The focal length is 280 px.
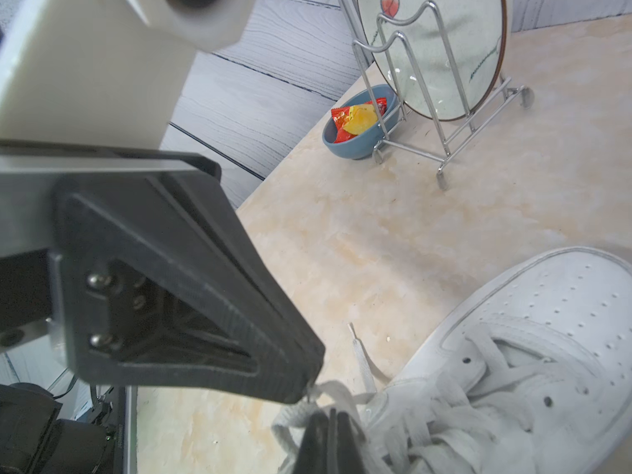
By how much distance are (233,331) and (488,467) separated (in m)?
0.10

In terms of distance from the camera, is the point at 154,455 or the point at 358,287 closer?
the point at 358,287

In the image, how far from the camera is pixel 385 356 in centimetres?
22.3

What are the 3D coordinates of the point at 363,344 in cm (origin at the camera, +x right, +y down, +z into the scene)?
(4.2, 9.0, 24.2)

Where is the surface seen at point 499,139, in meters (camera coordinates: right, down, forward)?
(0.188, -0.092, 0.287)

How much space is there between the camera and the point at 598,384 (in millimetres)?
105

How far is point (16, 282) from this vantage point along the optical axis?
0.266 feet

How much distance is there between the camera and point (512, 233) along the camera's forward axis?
0.22 m

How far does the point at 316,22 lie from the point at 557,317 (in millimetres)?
632

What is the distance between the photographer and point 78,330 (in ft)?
0.29

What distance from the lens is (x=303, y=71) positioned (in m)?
0.60

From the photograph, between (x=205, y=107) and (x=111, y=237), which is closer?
(x=111, y=237)

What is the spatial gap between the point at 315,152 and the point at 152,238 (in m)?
0.45

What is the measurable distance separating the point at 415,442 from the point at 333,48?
66.8cm

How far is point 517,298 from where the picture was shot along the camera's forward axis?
149 millimetres

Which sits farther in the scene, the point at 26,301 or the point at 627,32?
the point at 627,32

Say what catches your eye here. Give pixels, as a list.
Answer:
- laces (325, 388)

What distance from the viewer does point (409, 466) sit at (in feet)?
0.32
